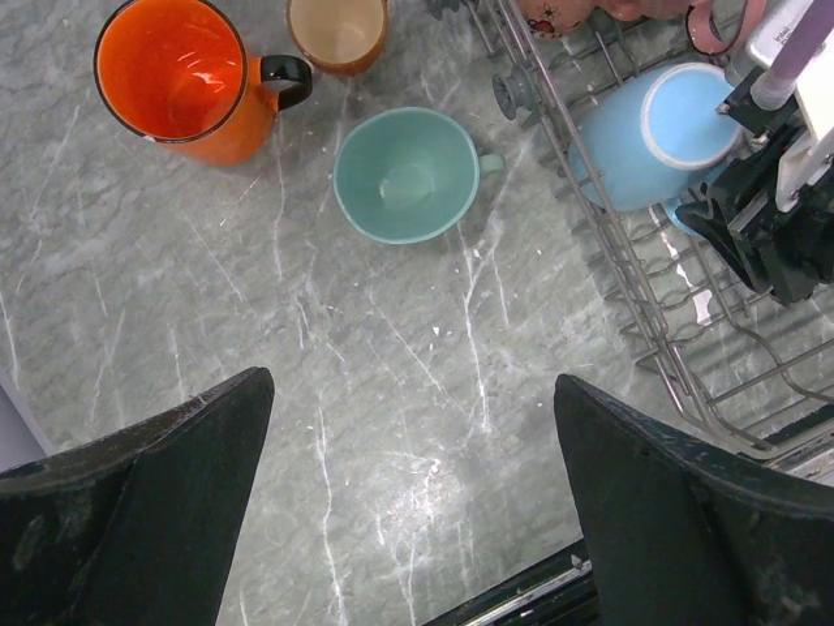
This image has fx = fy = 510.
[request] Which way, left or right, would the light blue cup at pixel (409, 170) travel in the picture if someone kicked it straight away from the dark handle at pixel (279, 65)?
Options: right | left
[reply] right
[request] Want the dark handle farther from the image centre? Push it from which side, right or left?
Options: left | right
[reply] right
